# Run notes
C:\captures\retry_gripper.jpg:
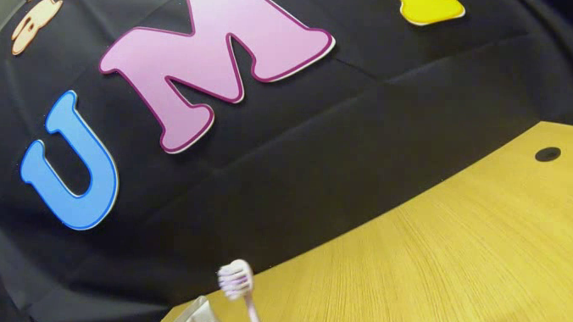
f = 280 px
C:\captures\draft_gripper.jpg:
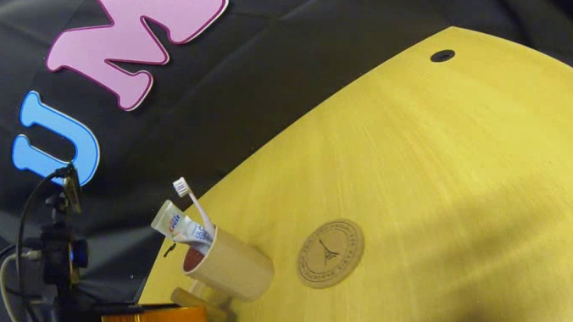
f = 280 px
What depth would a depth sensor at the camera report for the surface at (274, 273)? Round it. 0.30 metres
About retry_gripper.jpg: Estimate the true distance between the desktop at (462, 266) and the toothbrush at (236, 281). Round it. 0.22 metres
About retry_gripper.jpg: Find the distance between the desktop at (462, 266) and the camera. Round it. 0.21 metres
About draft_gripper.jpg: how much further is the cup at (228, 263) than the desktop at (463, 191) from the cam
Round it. 0.07 metres
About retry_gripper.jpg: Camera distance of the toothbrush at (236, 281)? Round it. 0.14 metres
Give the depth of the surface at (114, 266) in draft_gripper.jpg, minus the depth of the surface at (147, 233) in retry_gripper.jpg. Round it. 0.32 metres
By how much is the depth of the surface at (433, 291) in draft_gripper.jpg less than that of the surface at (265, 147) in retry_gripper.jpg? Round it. 0.31 metres
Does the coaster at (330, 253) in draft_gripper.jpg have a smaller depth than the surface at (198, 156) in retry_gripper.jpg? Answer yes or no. yes
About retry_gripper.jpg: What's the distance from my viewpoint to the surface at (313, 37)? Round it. 0.42 metres
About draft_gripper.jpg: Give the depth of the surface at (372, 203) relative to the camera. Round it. 0.28 metres
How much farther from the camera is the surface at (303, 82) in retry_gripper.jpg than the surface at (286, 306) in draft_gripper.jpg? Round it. 0.19 metres
